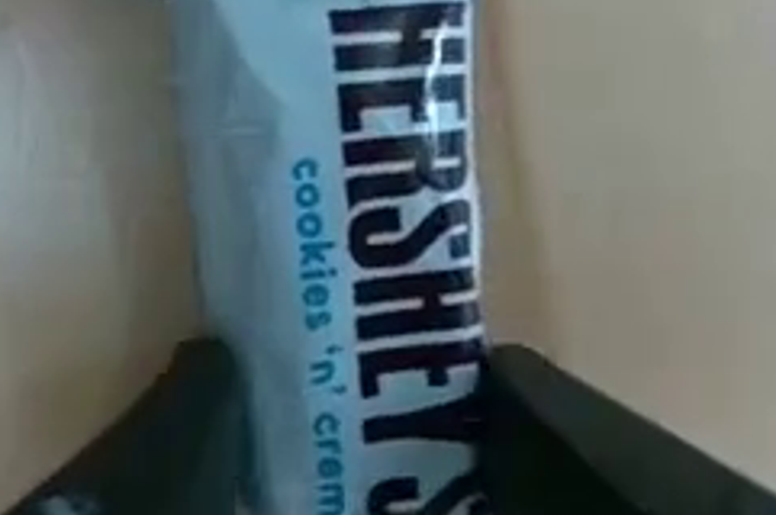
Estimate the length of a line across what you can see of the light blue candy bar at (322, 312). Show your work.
Actual span ≈ 2.3 cm
Endpoints: (209, 322), (482, 299)
Span in the image = sqrt((482 - 209)^2 + (322 - 299)^2) = 274 px
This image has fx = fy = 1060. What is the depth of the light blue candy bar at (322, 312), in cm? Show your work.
Distance from the camera = focal length * actual span / span in the image = 1060 * 2.3 / 274 = 8.9 cm
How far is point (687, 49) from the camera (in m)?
0.097
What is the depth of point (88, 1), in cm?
9.1
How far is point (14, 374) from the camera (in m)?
0.094
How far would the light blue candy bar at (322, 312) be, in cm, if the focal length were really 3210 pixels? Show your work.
Distance from the camera = focal length * actual span / span in the image = 3210 * 2.3 / 274 = 26.9 cm
